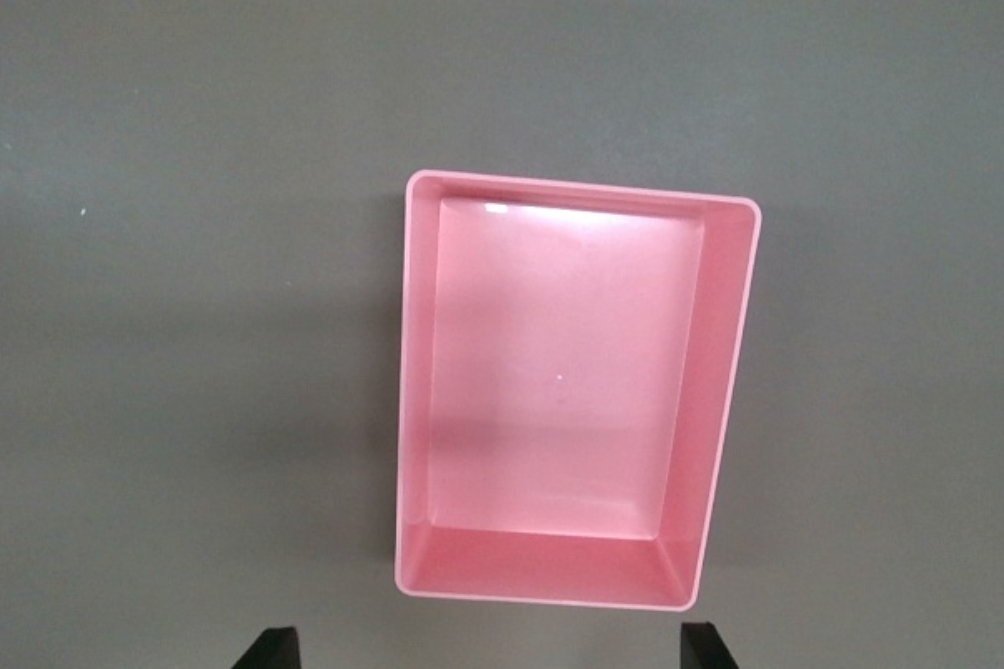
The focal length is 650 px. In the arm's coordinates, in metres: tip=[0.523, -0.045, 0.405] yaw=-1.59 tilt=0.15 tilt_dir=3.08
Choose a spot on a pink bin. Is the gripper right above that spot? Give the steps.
Pink bin: at (575, 310)
Going straight down, the gripper lands at: (518, 347)
Offset right in the image ≈ 0.049 m
Offset up in the image ≈ 0.031 m
Image right, in the arm's axes = (cos(yaw), sin(yaw)) = (cos(-1.59), sin(-1.59)) = (-0.019, -1.000)
Image up, in the arm's axes = (-sin(yaw), cos(yaw)) = (1.000, -0.019)
Move = offset right × image right + offset up × image up = 0.049 × (-0.019, -1.000) + 0.031 × (1.000, -0.019) = (0.030, -0.050) m
Target = tip + move = (0.523, -0.045) + (0.030, -0.050) = (0.553, -0.095) m
Distance to move = √(0.030² + (-0.050)²) = 0.058 m
Lined up (within 0.02 m)? 0.058 ≥ 0.02, so no
